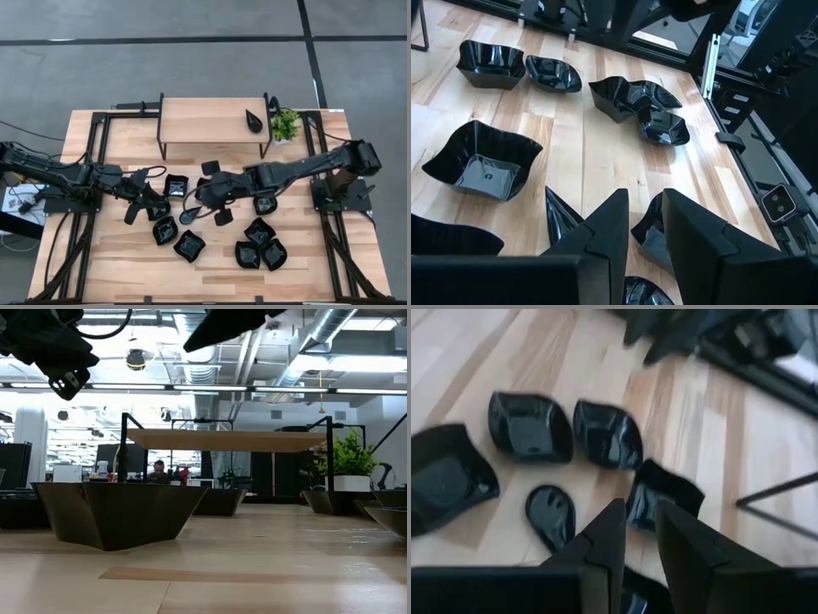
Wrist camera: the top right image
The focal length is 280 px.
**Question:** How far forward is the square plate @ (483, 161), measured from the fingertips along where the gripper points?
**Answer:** 7.6 in

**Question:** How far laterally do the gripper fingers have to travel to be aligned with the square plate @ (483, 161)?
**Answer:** Left: 6.7 in

